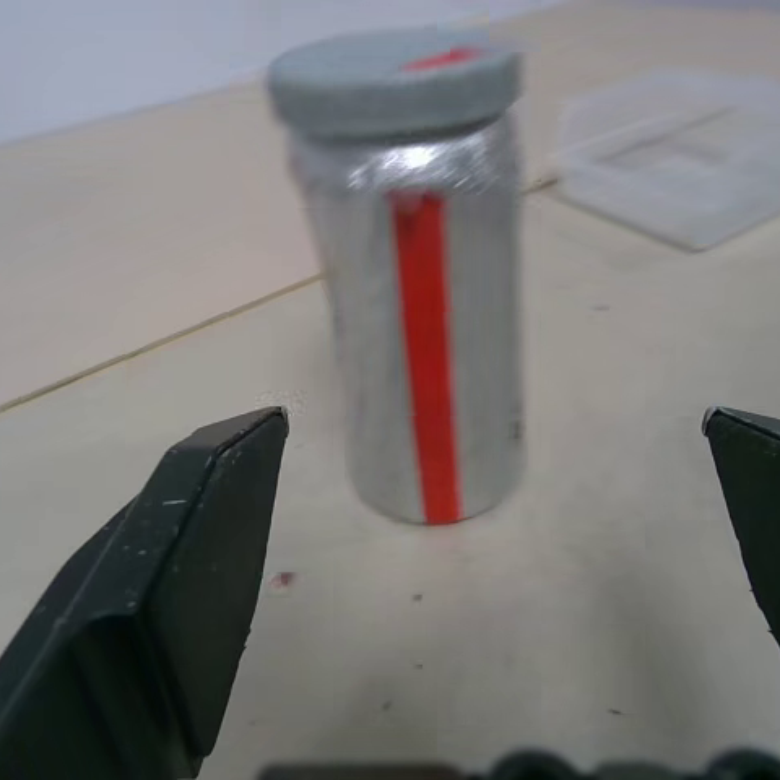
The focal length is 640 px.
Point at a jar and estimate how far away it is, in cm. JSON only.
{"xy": [423, 311], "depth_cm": 12.8}
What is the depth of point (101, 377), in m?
0.224
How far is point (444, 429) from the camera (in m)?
0.147
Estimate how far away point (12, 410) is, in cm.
21.3
